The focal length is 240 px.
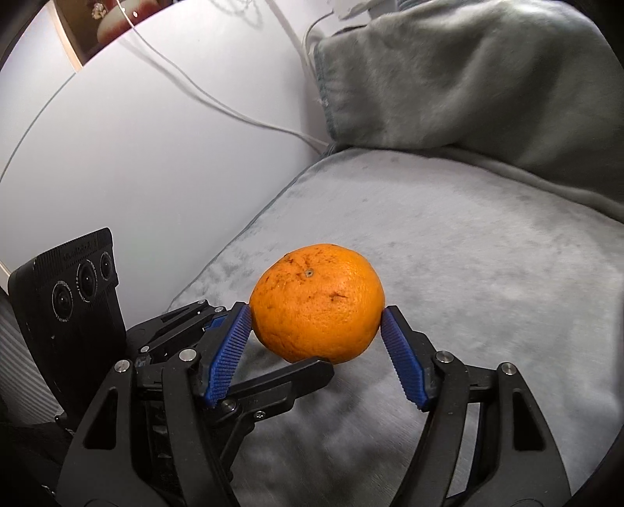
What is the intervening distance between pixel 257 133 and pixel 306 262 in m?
0.30

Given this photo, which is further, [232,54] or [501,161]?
[232,54]

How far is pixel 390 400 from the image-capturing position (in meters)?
0.13

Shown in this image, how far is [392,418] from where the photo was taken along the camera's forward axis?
12.3 centimetres

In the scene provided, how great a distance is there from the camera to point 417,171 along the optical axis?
27.3 centimetres

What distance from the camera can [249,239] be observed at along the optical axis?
0.34m

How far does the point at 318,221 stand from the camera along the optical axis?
29.7 cm

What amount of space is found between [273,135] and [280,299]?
1.061 feet

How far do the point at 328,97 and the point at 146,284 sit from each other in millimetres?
396

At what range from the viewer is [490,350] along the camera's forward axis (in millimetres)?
121

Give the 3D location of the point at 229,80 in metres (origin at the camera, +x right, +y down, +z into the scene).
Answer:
(-0.123, -0.242, 0.275)

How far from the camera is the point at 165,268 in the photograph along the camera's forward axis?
31.6 cm

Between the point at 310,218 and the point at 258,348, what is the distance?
17.2cm

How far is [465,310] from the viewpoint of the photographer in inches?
5.90

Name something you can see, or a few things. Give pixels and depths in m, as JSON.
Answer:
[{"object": "white wall", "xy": [136, 155], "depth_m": 0.238}, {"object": "orange", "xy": [317, 302], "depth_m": 0.102}]

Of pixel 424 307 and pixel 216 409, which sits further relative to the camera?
pixel 424 307

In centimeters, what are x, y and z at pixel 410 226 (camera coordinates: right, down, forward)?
(9.7, -2.0, 22.5)

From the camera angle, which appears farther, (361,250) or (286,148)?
(286,148)
